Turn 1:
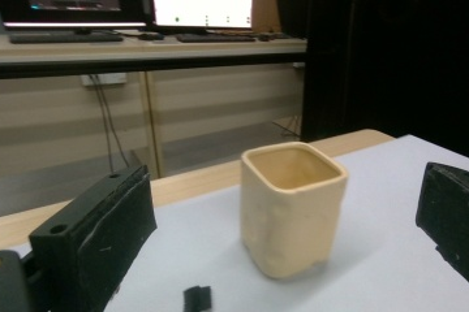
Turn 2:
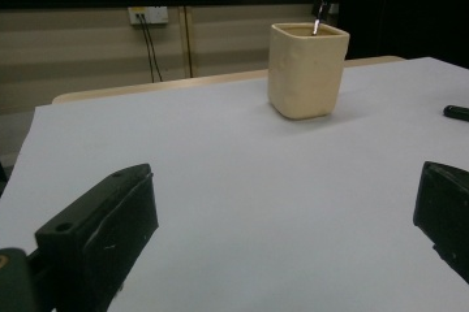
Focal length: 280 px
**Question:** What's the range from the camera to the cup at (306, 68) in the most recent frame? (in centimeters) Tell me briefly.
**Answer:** 33.6 cm, roughly.

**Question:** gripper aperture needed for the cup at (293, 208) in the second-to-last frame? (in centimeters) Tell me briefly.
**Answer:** Approximately 9.5 cm.

